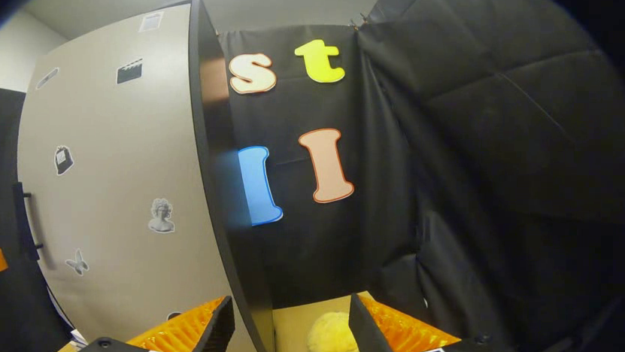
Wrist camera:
In camera coordinates, the surface at column 434, row 131 has a depth of 27.2 inches.
The depth at the surface at column 335, row 162 is 35.5 inches.
Depth-wise, of the surface at column 386, row 259 and the surface at column 402, row 74, the nearer is the surface at column 402, row 74.
The distance between the lens and the surface at column 356, row 101 is 37.5 inches.
Along the camera's viewing axis, the surface at column 303, row 132 is 34.6 inches out.
The distance between the lens and the surface at column 388, row 38 is 29.6 inches.
